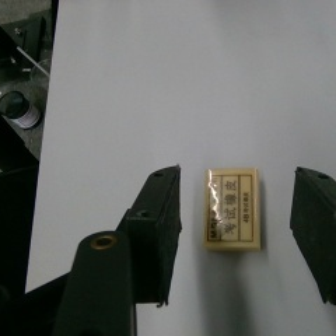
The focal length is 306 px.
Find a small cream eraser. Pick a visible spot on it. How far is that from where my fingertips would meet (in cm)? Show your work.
Where the fingertips would meet: at (231, 185), depth ≈ 11.2 cm
Small cream eraser: at (233, 209), depth ≈ 12.2 cm
Forward = object depth − fingertip depth = 12.2 − 11.2 = 1.0 cm
Right of the fingertips ≈ 0.2 cm
Down from the fingertips ≈ 1.0 cm
Distance = √(forward² + right² + down²) = √(1.0² + 0.2² + 1.0²) = 1.4 cm
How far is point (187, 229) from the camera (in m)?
0.135
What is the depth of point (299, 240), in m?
0.105
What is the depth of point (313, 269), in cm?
8.6
